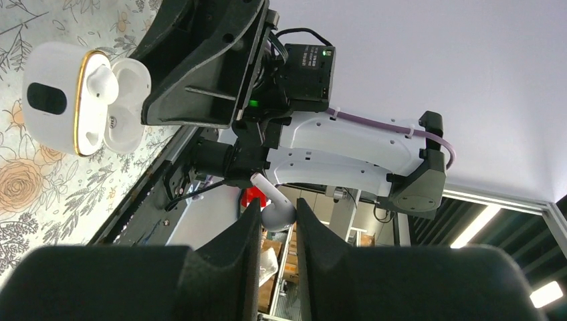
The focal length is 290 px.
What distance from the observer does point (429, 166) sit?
1.129 feet

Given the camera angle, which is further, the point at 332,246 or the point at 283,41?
the point at 283,41

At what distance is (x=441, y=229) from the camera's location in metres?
3.889

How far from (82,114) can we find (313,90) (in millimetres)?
211

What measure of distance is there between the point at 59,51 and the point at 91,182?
0.202m

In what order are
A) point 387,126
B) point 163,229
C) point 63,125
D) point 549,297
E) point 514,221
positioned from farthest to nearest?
point 514,221 → point 549,297 → point 163,229 → point 387,126 → point 63,125

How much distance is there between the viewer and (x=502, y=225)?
2832mm

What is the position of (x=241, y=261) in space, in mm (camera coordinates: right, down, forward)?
(-10, 22, 63)

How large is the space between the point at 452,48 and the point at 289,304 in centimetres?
395.7

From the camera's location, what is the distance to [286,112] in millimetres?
333

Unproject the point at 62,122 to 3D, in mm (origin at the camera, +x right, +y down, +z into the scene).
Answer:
(-105, -19, 134)

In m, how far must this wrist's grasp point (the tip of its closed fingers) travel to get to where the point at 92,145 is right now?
0.102

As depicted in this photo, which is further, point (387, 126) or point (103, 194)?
point (387, 126)

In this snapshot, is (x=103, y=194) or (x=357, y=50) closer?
(x=103, y=194)

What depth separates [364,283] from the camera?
3.2 centimetres

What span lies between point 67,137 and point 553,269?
3.179 m

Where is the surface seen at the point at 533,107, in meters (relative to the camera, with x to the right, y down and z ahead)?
(0.568, -0.129, 0.650)

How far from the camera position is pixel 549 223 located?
82.7 cm

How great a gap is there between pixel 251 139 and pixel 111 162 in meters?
0.159

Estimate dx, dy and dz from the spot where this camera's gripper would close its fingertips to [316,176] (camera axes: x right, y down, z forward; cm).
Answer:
(5.2, 0.1, 30.2)

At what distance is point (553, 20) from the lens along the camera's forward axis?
1.738 ft

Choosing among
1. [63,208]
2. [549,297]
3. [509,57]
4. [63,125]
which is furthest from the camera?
[549,297]

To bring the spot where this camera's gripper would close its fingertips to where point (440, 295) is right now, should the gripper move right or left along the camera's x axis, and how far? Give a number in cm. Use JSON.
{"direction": "right", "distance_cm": 1.9}

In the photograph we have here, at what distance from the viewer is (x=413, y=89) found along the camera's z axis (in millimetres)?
680

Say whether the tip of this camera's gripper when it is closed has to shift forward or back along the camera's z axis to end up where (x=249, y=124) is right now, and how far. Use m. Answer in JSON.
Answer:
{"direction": "forward", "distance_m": 0.188}

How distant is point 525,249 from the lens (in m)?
2.519

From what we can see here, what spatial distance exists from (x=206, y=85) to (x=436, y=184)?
0.308 m
